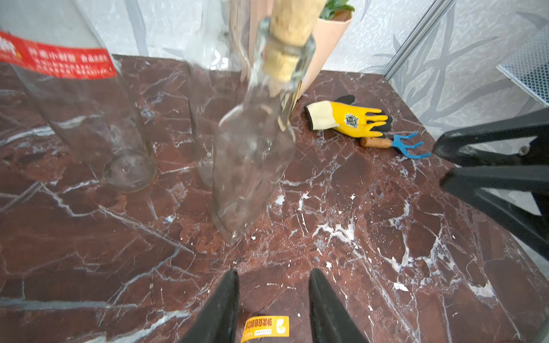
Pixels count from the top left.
Q1. Is the red label @ (56, 61) nearer the camera than the point at (251, 255), or is it the reverse?
A1. red label @ (56, 61)

Q2. How far from the camera would you say the point at (411, 195) is in inches?
A2. 17.4

Q3. What's the camera's distance to the point at (446, 281) in inches?
A3. 14.0

Q4. What's farther from the viewpoint: the point at (220, 258) or the point at (299, 72)?
A4. point at (220, 258)

Q5. How far off is the point at (181, 295) from whoever took this picture in inches?
A5. 9.3

